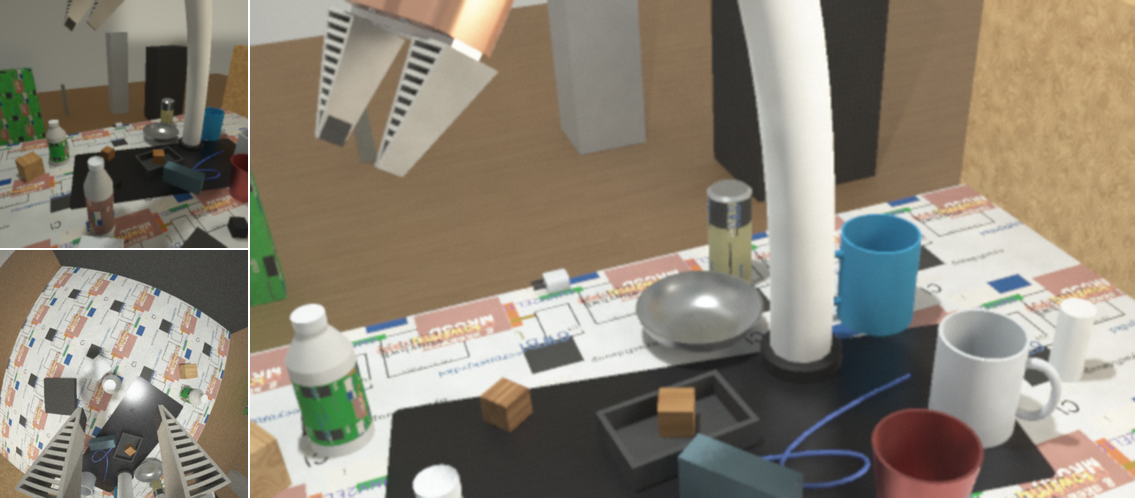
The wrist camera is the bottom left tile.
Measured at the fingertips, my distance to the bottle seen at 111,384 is 23.4 centimeters.
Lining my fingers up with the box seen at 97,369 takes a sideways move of 8.0 centimeters left.
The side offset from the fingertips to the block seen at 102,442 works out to 7.1 centimeters left.
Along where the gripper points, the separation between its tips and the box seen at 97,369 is 34.4 centimeters.
